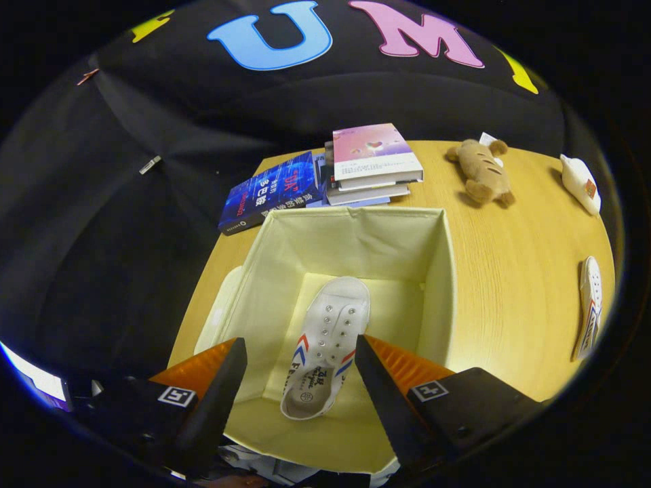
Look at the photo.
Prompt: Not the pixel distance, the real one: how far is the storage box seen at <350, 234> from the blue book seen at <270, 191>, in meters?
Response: Around 0.291m, point to point.

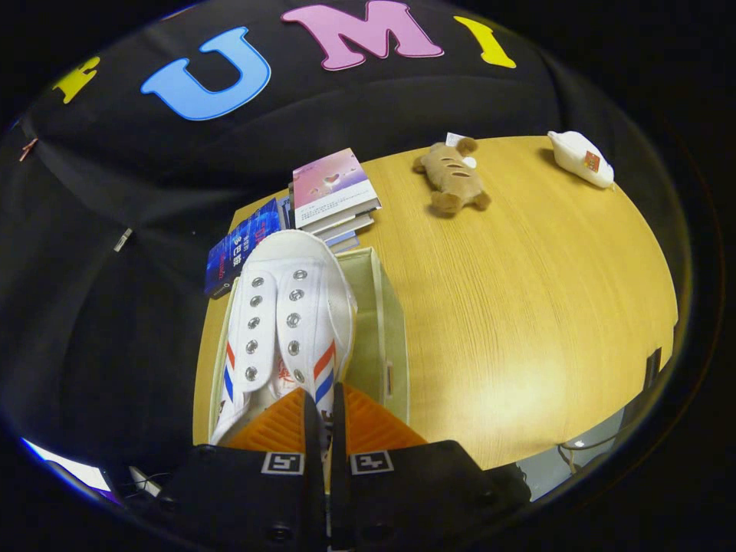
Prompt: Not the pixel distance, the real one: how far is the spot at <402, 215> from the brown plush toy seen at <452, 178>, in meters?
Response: Around 0.141m, point to point.

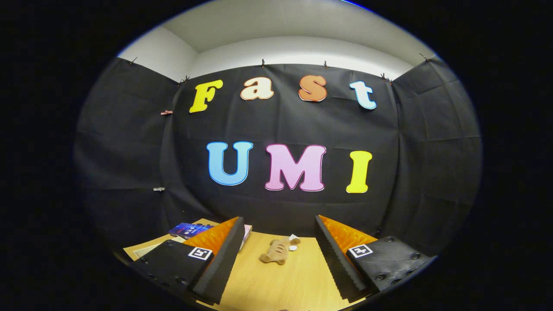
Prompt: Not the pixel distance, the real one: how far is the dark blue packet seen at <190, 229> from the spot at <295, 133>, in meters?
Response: Around 0.923m, point to point.

